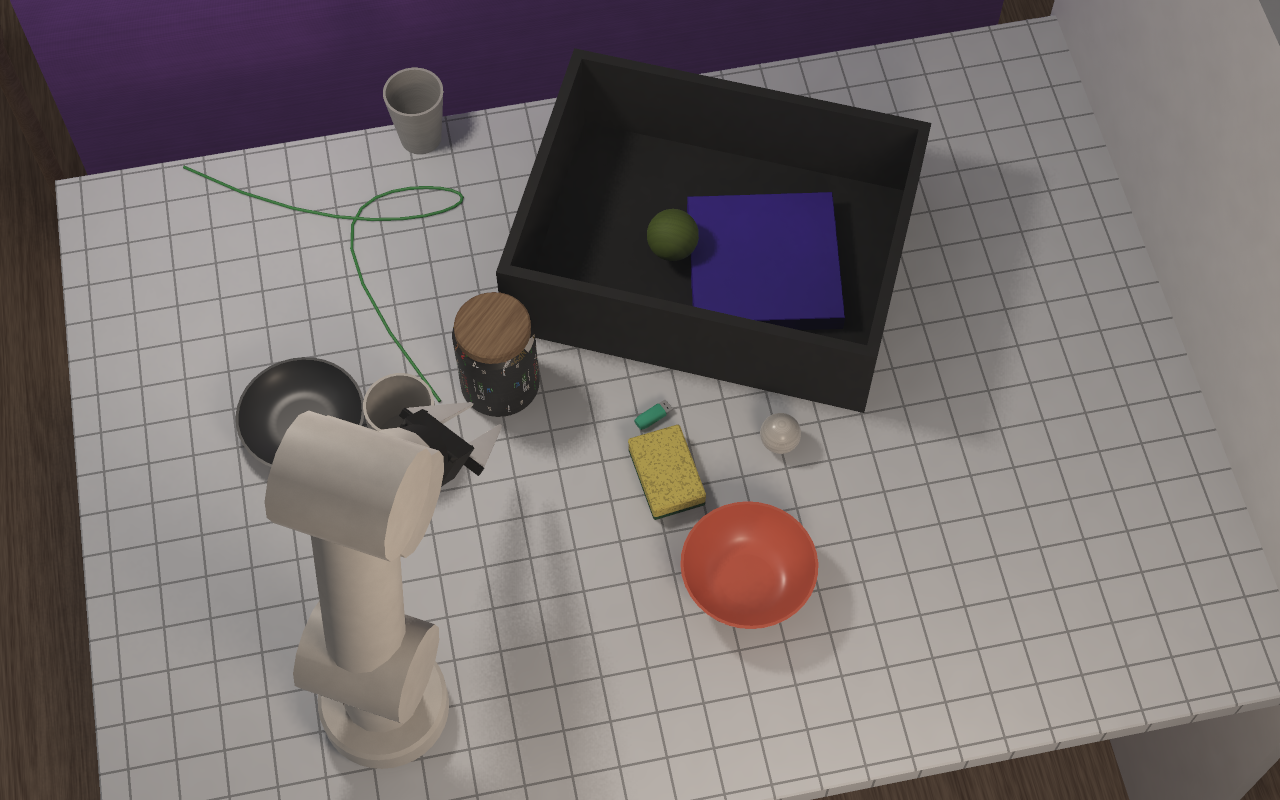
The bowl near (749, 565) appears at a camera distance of 2.0 m.
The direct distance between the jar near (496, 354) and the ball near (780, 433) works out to 0.3 m.
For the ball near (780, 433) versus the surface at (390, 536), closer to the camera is the surface at (390, 536).
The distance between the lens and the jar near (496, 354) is 1.9 m.
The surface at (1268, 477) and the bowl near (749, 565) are 0.5 m apart.
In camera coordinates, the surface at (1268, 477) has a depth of 1.9 m.
